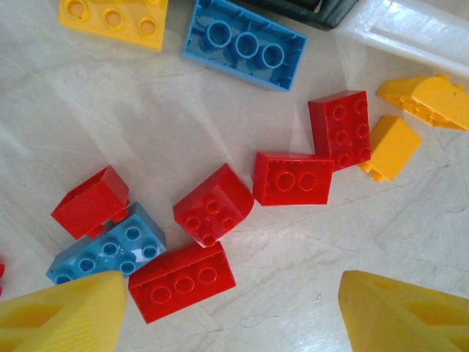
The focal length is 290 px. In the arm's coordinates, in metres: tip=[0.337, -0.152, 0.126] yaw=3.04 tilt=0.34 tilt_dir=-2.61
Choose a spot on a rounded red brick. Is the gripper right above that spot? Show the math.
Rounded red brick: pixel (212, 205)
Spot straight below the gripper: (190, 198)
Error right in the picture: about 0.014 m
Error up in the picture: about -0.005 m
Picture right, in the arm's axes = (cos(yaw), sin(yaw)) = (cos(3.04), sin(3.04)) = (-0.995, 0.101)
Picture up, in the arm's axes = (-sin(yaw), cos(yaw)) = (-0.101, -0.995)
Move = error right * picture right + error up * picture up = 0.014 * (-0.995, 0.101) + (-0.005) * (-0.101, -0.995) = (-0.013, 0.006) m
Target = tip + move = (0.337, -0.152) + (-0.013, 0.006) = (0.324, -0.146) m
Distance to move = sqrt((-0.013)^2 + 0.006^2) = 0.014 m
Lined up (within 0.02 m)? 0.014 < 0.02, so yes
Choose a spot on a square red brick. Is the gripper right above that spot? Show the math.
Square red brick: pixel (339, 128)
Spot straight below the gripper: (190, 198)
Error right in the picture: about 0.097 m
Error up in the picture: about 0.040 m
Picture right, in the arm's axes = (cos(yaw), sin(yaw)) = (cos(3.04), sin(3.04)) = (-0.995, 0.101)
Picture up, in the arm's axes = (-sin(yaw), cos(yaw)) = (-0.101, -0.995)
Move = error right * picture right + error up * picture up = 0.097 * (-0.995, 0.101) + 0.040 * (-0.101, -0.995) = (-0.101, -0.030) m
Target = tip + move = (0.337, -0.152) + (-0.101, -0.030) = (0.236, -0.182) m
Distance to move = sqrt((-0.101)^2 + (-0.030)^2) = 0.105 m
Lined up (within 0.02 m)? 0.105 >= 0.02, so no
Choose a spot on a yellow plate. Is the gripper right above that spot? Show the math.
Yellow plate: pixel (113, 18)
Spot straight below the gripper: (190, 198)
Error right in the picture: about -0.033 m
Error up in the picture: about 0.097 m
Picture right, in the arm's axes = (cos(yaw), sin(yaw)) = (cos(3.04), sin(3.04)) = (-0.995, 0.101)
Picture up, in the arm's axes = (-sin(yaw), cos(yaw)) = (-0.101, -0.995)
Move = error right * picture right + error up * picture up = -0.033 * (-0.995, 0.101) + 0.097 * (-0.101, -0.995) = (0.023, -0.100) m
Target = tip + move = (0.337, -0.152) + (0.023, -0.100) = (0.360, -0.252) m
Distance to move = sqrt(0.023^2 + (-0.100)^2) = 0.103 m
Lined up (within 0.02 m)? 0.103 >= 0.02, so no
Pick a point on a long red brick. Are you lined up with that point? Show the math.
Long red brick: pixel (182, 282)
Spot straight below the gripper: (190, 198)
Error right in the picture: about -0.008 m
Error up in the picture: about -0.056 m
Picture right, in the arm's axes = (cos(yaw), sin(yaw)) = (cos(3.04), sin(3.04)) = (-0.995, 0.101)
Picture up, in the arm's axes = (-sin(yaw), cos(yaw)) = (-0.101, -0.995)
Move = error right * picture right + error up * picture up = -0.008 * (-0.995, 0.101) + (-0.056) * (-0.101, -0.995) = (0.014, 0.055) m
Target = tip + move = (0.337, -0.152) + (0.014, 0.055) = (0.351, -0.097) m
Distance to move = sqrt(0.014^2 + 0.055^2) = 0.057 m
Lined up (within 0.02 m)? 0.057 >= 0.02, so no
